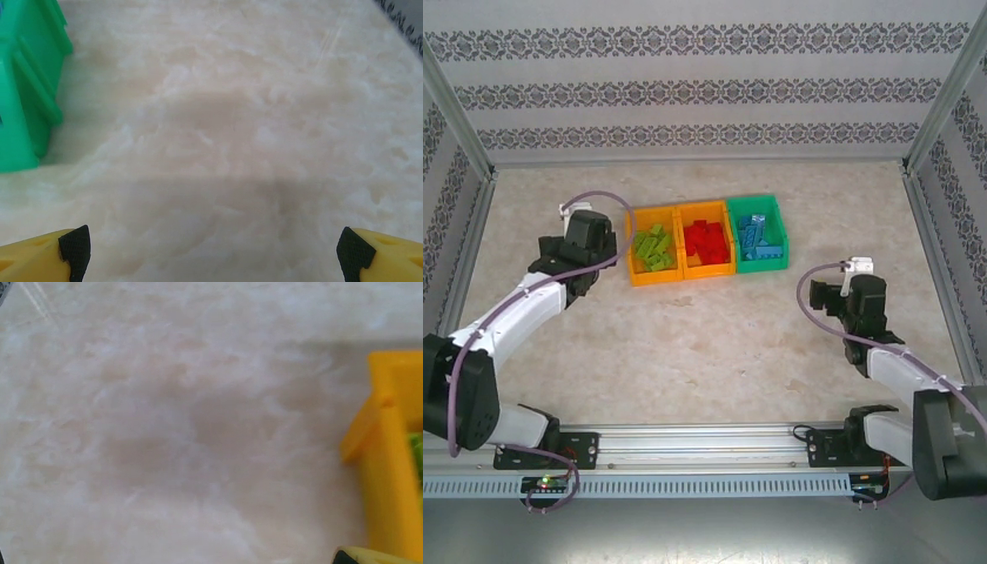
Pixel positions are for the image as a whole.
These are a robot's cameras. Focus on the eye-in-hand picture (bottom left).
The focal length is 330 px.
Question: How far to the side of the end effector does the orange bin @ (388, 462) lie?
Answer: right by 11.2 centimeters

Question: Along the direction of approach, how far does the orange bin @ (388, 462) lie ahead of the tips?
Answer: 7.5 centimeters

